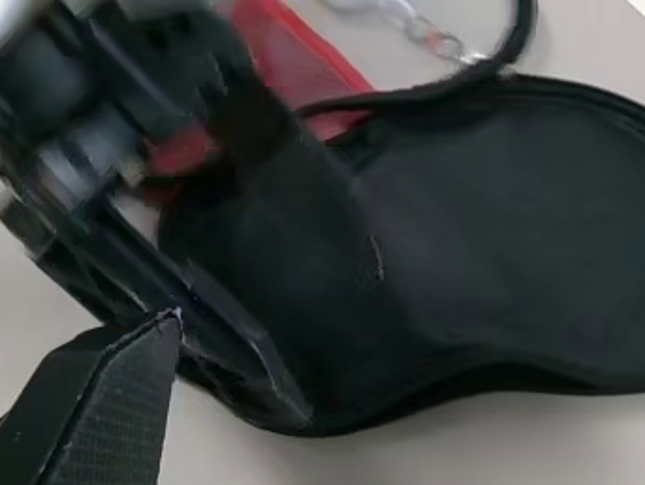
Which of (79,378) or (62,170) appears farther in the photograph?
(62,170)

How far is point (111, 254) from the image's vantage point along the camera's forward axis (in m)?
0.186

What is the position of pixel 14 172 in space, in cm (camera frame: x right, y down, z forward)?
(-7.4, -1.7, 18.2)

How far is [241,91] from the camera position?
0.649 ft

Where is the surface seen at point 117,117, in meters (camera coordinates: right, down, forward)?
(-0.049, -0.030, 0.181)

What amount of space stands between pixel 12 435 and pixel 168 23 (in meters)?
0.132

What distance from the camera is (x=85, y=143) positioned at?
17.9cm

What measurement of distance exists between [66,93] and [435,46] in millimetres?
224

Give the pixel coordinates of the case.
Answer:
(508,269)

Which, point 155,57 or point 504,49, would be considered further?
point 504,49

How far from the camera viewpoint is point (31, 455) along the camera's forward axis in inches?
2.58

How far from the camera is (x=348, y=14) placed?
0.363 m

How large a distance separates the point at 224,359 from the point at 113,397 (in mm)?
119

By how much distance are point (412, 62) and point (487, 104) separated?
44 millimetres

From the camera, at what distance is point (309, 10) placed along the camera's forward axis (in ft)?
1.181

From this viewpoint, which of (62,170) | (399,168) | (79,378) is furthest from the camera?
(399,168)

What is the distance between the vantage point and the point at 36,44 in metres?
0.173

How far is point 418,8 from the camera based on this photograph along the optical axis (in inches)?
14.55
